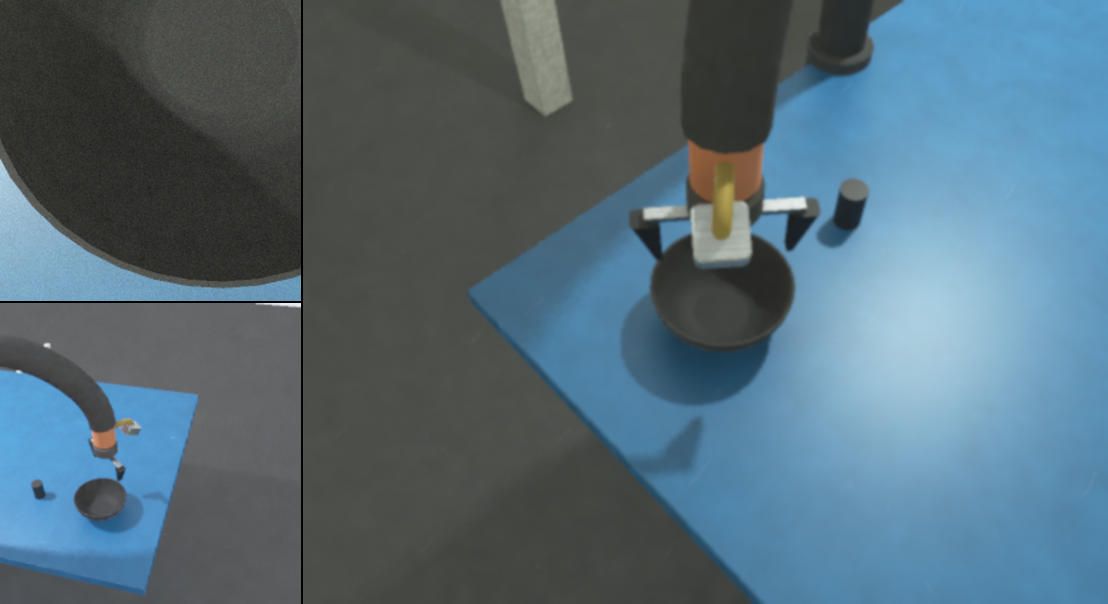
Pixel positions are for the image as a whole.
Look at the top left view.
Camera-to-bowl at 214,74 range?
Around 257 millimeters

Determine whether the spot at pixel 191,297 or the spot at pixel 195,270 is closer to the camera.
The spot at pixel 195,270

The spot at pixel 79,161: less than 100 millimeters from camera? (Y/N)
N

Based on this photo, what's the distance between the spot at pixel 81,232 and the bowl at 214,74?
Around 76 millimeters

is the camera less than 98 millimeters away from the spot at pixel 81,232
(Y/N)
N

